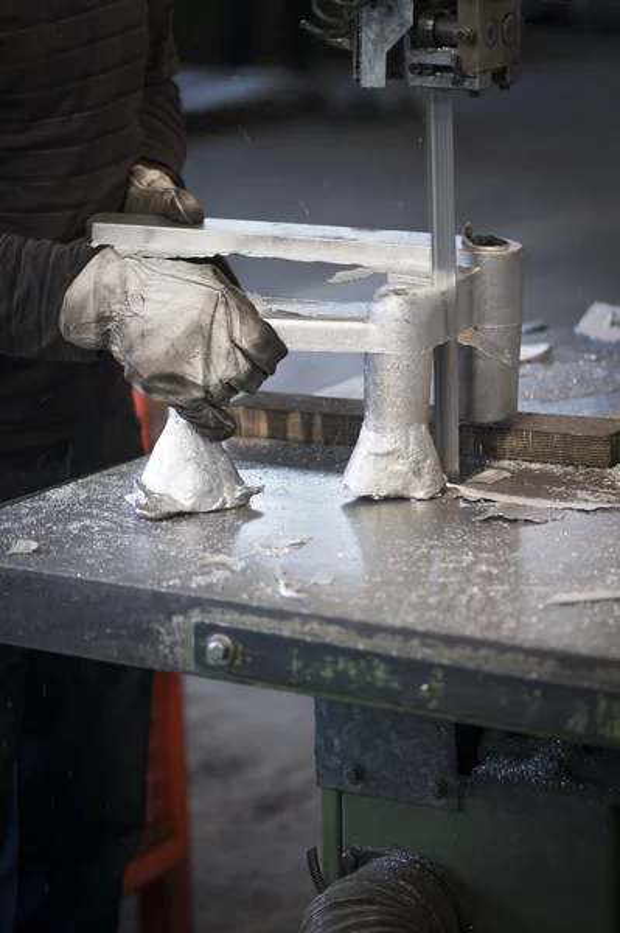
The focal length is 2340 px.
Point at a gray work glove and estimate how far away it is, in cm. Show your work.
Position in the image: (173, 333)
Endpoints: (75, 280), (263, 381)
Size in the image = √((263 - 75)² + (381 - 280)²) = 213 px
Physical size ≈ 14.9 cm
Depth = focal length × physical size / size in the image = 2340 × 14.9 / 213 = 163.7 cm
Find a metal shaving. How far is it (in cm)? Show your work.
Position in the image: (519, 513)
Endpoints: (477, 515), (563, 515)
Size in the image = 563 - 477 = 86 px
Physical size ≈ 6.0 cm
Depth = focal length × physical size / size in the image = 2340 × 6.0 / 86 = 163.3 cm
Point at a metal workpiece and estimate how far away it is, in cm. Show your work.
Position in the image: (387, 319)
Endpoints: (111, 216), (512, 412)
Size in the image = √((512 - 111)² + (412 - 216)²) = 446 px
Physical size ≈ 32.3 cm
Depth = focal length × physical size / size in the image = 2340 × 32.3 / 446 = 169.5 cm
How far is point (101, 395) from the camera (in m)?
2.02
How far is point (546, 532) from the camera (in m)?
1.61
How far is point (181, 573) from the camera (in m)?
1.54
